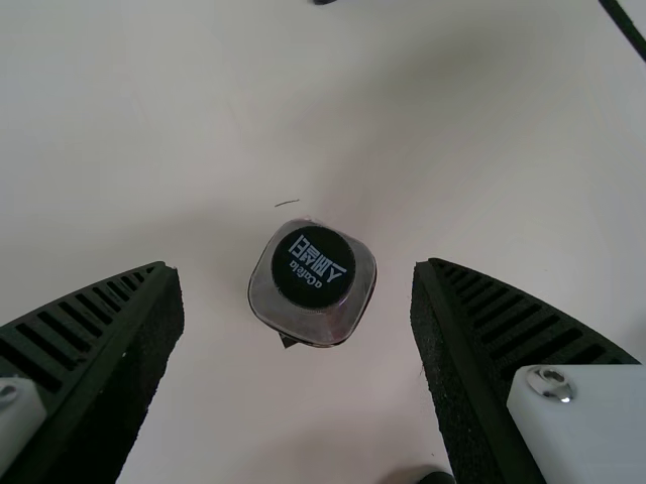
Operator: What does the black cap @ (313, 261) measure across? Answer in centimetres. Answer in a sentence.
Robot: The true width of the black cap @ (313, 261) is 3.8 cm.
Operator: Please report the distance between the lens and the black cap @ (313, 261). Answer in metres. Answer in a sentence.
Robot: The black cap @ (313, 261) has a depth from the camera of 0.183 m.
